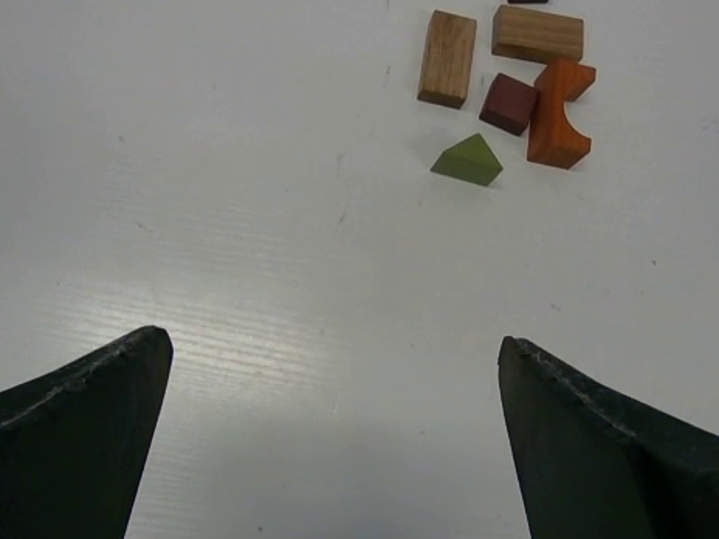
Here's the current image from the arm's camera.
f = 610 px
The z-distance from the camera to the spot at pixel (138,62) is 37 cm.
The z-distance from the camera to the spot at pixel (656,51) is 43 cm.
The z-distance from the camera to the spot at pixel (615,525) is 8 cm.
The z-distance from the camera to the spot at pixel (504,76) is 39 cm.
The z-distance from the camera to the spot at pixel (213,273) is 35 cm.
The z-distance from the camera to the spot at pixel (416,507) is 34 cm.
